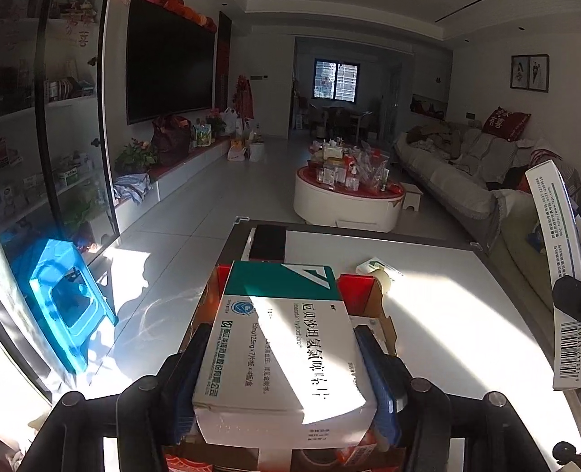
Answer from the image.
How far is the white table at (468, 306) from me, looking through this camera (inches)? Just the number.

18.2

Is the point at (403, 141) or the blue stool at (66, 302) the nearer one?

blue stool at (66, 302)

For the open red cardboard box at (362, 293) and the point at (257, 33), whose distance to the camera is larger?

point at (257, 33)

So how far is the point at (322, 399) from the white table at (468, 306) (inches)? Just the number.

20.9

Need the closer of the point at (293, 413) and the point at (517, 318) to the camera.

point at (293, 413)

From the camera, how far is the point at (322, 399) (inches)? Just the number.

2.9

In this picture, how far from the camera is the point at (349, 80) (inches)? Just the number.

183.5

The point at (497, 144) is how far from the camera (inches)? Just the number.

79.7

